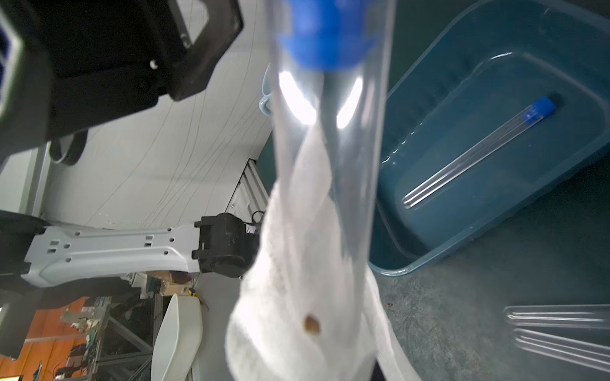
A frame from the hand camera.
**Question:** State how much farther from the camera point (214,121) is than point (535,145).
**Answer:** about 40.9 cm

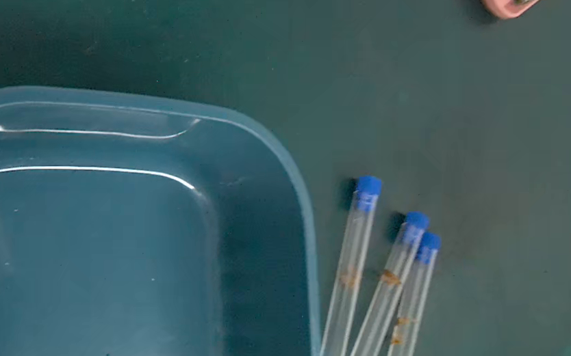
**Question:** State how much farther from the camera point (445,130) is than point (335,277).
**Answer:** about 9.1 cm

